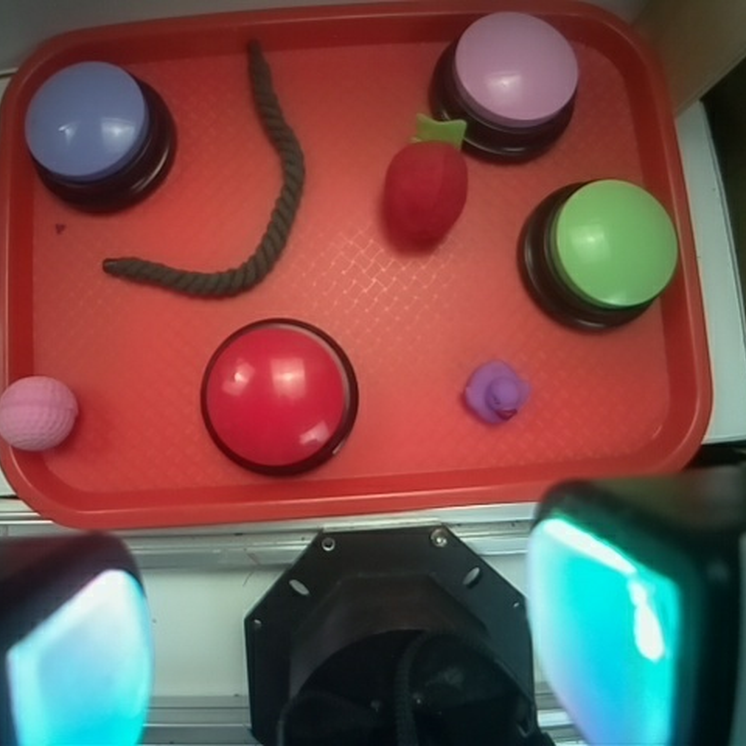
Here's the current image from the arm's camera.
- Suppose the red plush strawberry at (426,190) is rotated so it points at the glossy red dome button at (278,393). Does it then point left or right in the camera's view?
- Left
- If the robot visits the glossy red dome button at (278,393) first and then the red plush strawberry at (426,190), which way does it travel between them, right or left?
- Right
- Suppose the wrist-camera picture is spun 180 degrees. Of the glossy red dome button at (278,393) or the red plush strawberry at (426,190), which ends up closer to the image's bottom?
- The red plush strawberry
